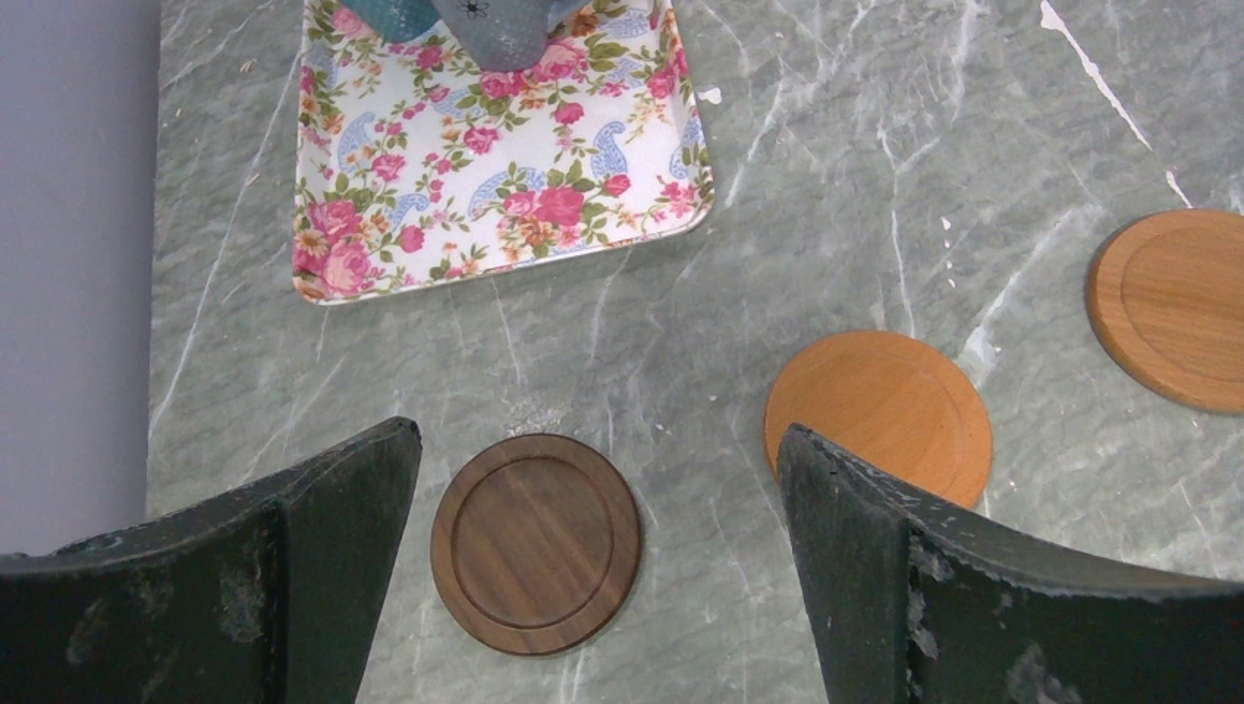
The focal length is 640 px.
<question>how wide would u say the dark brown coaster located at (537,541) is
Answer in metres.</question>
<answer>around 0.089m</answer>
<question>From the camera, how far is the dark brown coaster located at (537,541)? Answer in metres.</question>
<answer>around 0.265m</answer>
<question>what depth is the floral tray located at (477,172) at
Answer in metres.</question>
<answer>around 0.336m</answer>
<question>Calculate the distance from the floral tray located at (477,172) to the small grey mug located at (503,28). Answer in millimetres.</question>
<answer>around 73mm</answer>
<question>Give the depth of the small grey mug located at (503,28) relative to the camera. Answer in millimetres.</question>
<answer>around 323mm</answer>
